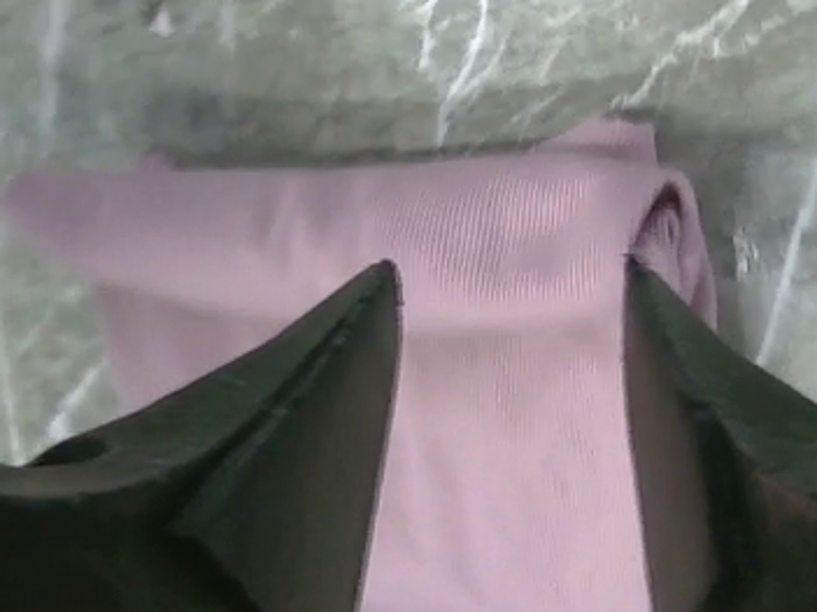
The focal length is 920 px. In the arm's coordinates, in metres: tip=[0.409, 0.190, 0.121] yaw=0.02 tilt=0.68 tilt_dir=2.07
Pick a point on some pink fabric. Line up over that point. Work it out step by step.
Pink fabric: at (508, 517)
Where the gripper would land: (621, 180)
Error right in the image ≈ -0.043 m
Error up in the image ≈ -0.123 m
Image right, in the arm's axes = (cos(yaw), sin(yaw)) = (cos(0.02), sin(0.02)) = (1.000, 0.020)
Image up, in the arm's axes = (-sin(yaw), cos(yaw)) = (-0.020, 1.000)
Move = error right × image right + error up × image up = -0.043 × (1.000, 0.020) + (-0.123) × (-0.020, 1.000) = (-0.041, -0.124) m
Goal = tip + move = (0.409, 0.190) + (-0.041, -0.124) = (0.368, 0.066) m
Length of the move = √((-0.041)² + (-0.124)²) = 0.131 m
Lined up already (within 0.02 m)? 0.131 ≥ 0.02, so no
